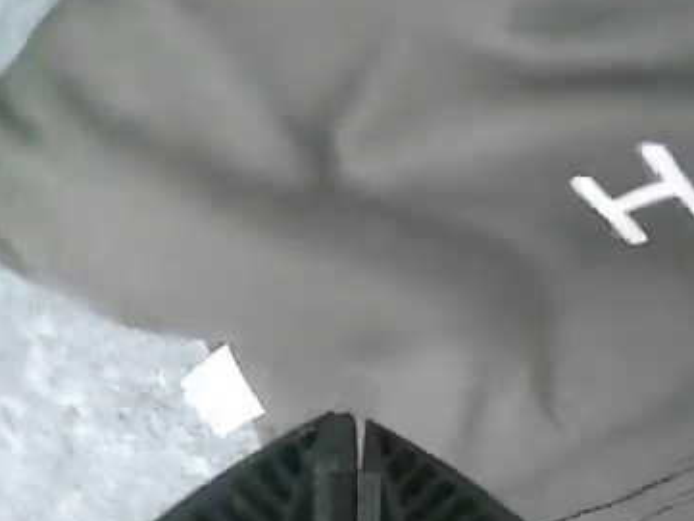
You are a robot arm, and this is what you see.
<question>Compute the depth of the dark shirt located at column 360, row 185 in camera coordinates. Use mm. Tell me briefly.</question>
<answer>Estimated at 169 mm.</answer>
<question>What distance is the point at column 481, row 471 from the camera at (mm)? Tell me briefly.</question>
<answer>193 mm.</answer>
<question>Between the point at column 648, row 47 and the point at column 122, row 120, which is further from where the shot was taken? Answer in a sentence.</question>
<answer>The point at column 122, row 120 is the more distant one.</answer>
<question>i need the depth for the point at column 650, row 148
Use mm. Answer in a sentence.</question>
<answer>It's roughly 156 mm from the lens.</answer>
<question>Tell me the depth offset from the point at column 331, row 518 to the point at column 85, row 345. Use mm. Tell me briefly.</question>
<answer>85 mm more distance.</answer>
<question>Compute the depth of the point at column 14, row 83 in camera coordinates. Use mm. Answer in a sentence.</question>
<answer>It's roughly 173 mm from the lens.</answer>
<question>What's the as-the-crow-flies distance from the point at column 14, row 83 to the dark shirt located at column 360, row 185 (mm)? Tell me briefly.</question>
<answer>Roughly 68 mm.</answer>
